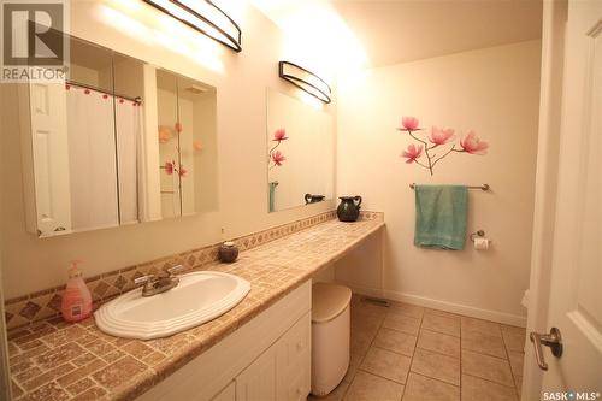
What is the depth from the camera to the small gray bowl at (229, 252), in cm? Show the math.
Edge pixels: (228, 241), (228, 263)
Physical span across the view ≈ 11.9 cm
Span in pixels = 263 - 241 = 22 px
Focal length ≈ 270 px
Distance = focal length * physical span / span in pixels = 270 * 11.9 / 22 = 146.0 cm
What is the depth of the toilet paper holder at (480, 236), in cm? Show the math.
Edge pixels: (470, 237), (486, 234)
Physical span across the view ≈ 14.5 cm
Span in pixels = sqrt((486 - 470)^2 + (237 - 234)^2) = 16 px
Distance = focal length * physical span / span in pixels = 270 * 14.5 / 16 = 244.7 cm
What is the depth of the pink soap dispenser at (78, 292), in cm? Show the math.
Edge pixels: (76, 261), (76, 321)
Physical span across the view ≈ 19.4 cm
Span in pixels = 321 - 261 = 60 px
Distance = focal length * physical span / span in pixels = 270 * 19.4 / 60 = 87.3 cm
